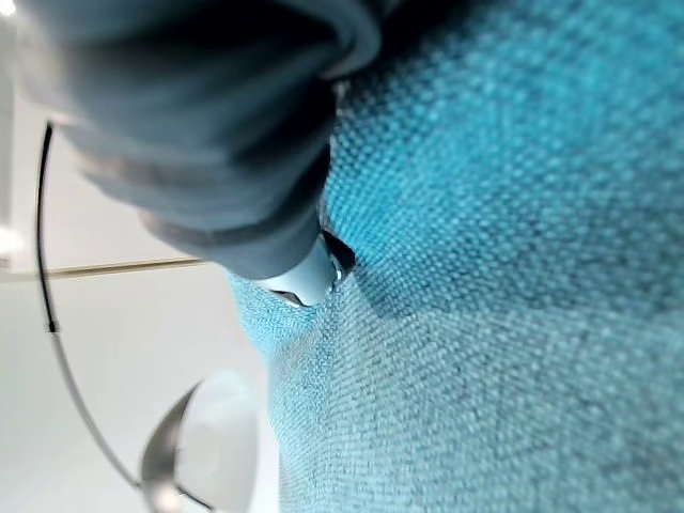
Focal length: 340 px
Pixel (306, 366) has a depth from the camera of 0.126 m.
Pixel (299, 171) has a depth from the camera of 0.063 m.
Pixel (441, 100) has a depth from the camera of 0.066 m.
Pixel (503, 79) has a depth from the camera of 0.061 m.
Pixel (404, 66) has a depth from the camera of 0.066 m.
Pixel (586, 230) has a depth from the camera of 0.066 m.
